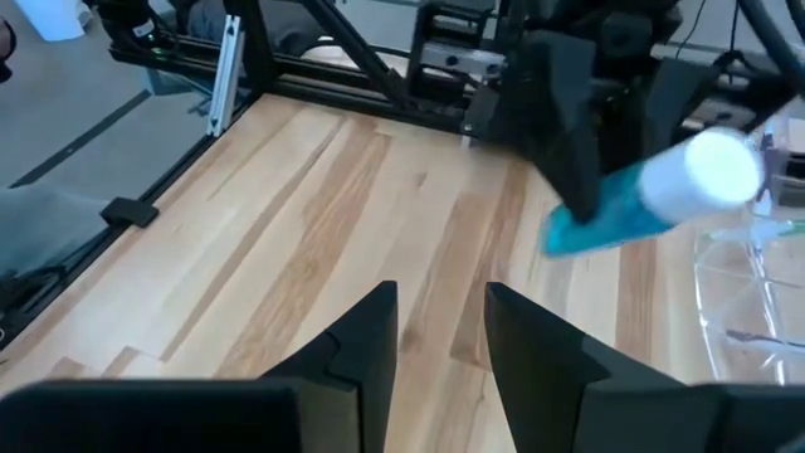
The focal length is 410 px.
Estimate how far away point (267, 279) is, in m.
0.39
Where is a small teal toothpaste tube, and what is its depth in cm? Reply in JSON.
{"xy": [697, 181], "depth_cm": 10.9}
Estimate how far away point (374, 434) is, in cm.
7.2
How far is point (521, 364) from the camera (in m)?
0.08
